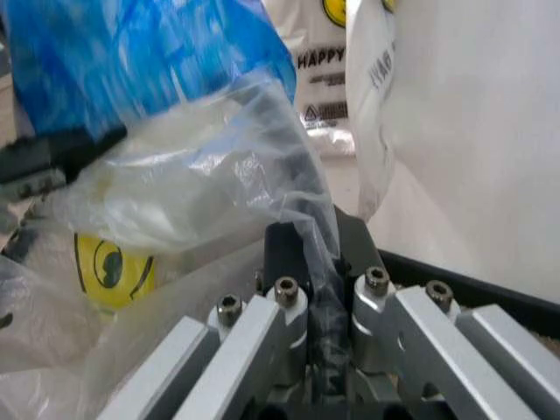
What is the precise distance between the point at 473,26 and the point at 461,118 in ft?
0.267

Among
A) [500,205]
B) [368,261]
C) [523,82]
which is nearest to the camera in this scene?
[368,261]

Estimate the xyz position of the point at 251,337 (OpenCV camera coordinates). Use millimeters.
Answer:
(-6, 23, 70)

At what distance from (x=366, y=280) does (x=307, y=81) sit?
37.2 cm

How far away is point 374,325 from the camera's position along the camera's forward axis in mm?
91

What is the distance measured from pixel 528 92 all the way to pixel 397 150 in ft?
0.490

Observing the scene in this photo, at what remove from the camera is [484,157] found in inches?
14.37

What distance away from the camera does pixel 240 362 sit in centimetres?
6.4

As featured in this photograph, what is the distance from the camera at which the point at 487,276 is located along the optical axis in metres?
0.437

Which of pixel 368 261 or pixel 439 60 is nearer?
pixel 368 261

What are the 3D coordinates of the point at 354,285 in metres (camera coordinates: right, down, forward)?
(0.026, 0.018, 0.096)

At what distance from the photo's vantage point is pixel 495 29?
0.994 feet

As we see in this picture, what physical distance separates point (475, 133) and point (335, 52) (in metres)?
0.197

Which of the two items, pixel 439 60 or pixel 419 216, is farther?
pixel 419 216

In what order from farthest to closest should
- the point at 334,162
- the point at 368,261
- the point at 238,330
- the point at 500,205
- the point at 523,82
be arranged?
the point at 334,162, the point at 500,205, the point at 523,82, the point at 368,261, the point at 238,330

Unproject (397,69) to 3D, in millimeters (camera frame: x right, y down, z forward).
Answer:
(158, -140, 368)

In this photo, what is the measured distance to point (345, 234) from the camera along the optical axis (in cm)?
11.4

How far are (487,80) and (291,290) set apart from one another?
0.363 metres

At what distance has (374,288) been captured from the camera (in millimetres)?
91

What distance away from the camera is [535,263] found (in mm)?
394

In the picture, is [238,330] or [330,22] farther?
[330,22]

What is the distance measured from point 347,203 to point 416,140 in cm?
14.5

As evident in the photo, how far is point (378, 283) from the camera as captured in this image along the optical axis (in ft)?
0.299
